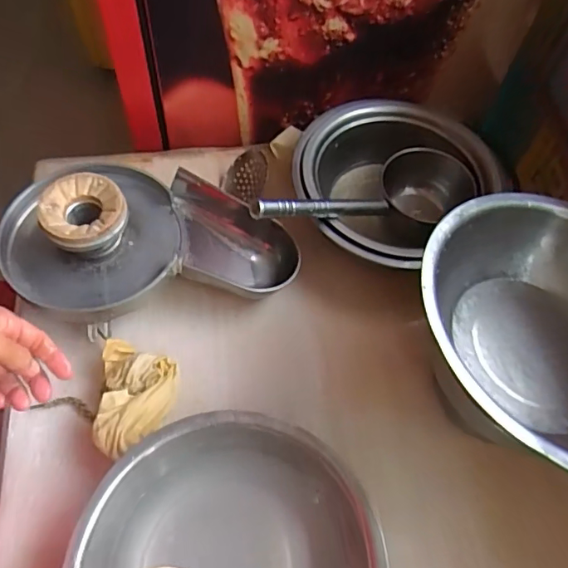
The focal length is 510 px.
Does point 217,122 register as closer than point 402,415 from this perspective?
No

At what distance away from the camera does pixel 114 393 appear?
1.966 ft

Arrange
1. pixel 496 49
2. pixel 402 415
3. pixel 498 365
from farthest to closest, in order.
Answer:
pixel 496 49
pixel 402 415
pixel 498 365

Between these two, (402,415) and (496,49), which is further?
(496,49)

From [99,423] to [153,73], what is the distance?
22.81 inches

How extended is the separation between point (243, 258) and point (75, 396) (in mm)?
301

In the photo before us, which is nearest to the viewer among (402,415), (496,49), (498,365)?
(498,365)

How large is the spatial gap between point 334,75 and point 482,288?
0.449 meters

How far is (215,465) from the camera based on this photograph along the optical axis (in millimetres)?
597

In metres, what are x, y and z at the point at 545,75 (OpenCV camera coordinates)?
(0.461, -0.366, 0.890)

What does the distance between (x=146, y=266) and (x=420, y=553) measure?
1.651ft

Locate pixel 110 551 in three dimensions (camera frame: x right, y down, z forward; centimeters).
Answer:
(-18.3, 28.4, 53.5)

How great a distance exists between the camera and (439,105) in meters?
0.921

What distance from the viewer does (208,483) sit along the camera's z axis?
23.38 inches

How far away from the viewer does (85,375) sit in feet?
2.215

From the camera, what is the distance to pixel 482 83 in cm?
89.3

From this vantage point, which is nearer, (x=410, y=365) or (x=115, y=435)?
(x=115, y=435)

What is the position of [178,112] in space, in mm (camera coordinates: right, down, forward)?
(-189, -305, 900)

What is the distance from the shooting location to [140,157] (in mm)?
868

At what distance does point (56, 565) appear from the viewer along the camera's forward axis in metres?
0.569

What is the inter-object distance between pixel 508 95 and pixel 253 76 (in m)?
0.468

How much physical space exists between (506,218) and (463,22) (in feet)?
1.287

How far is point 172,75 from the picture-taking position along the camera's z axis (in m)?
0.843
